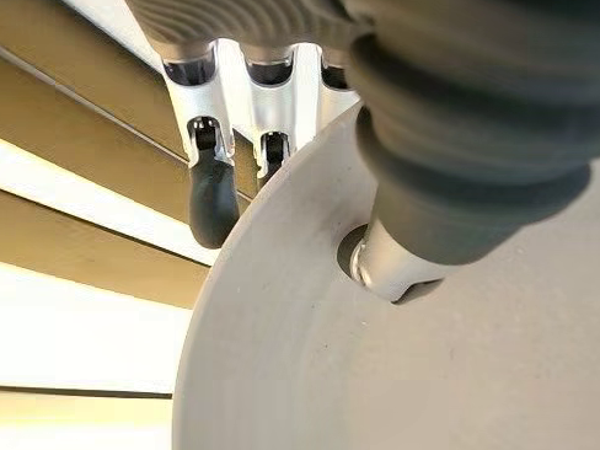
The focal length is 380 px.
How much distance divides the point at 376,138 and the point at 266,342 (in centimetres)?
7.7

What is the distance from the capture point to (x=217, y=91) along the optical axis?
14.1cm

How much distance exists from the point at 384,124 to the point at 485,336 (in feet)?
0.342

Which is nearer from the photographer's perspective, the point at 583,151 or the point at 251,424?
the point at 583,151

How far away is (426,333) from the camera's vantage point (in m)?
0.136

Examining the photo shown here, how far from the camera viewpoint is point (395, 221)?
7.5 cm

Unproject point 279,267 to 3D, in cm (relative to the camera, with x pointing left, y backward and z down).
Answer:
(0.6, -11.0, 1.2)

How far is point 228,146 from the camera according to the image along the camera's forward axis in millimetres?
152

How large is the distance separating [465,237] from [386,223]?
0.052ft

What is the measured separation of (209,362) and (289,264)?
0.112 feet

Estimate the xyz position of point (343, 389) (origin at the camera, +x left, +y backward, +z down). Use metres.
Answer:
(-0.016, -0.138, 0.059)

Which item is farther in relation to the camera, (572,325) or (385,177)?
(572,325)

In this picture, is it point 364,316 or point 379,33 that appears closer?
point 379,33

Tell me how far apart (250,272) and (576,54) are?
0.267 ft

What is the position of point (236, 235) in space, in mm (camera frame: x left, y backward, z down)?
(16, -98, 3)

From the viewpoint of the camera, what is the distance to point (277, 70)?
0.139 meters

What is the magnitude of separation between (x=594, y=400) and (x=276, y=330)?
0.112 m

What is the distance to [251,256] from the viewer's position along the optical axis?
0.334 ft

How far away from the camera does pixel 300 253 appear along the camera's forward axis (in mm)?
112

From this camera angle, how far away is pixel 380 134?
63 millimetres

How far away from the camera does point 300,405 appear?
5.24 inches
